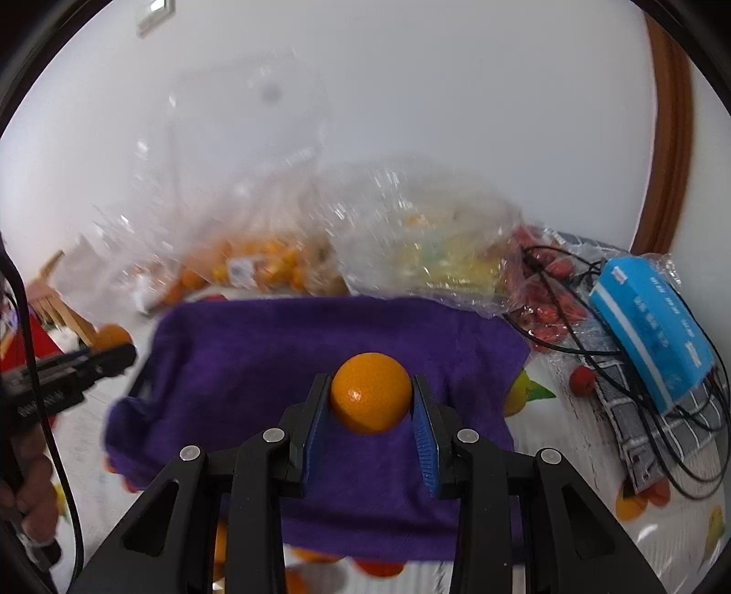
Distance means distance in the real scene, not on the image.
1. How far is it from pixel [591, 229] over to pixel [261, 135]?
49 cm
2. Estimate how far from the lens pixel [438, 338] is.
25 cm
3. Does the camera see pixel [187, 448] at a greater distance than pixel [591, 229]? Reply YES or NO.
NO
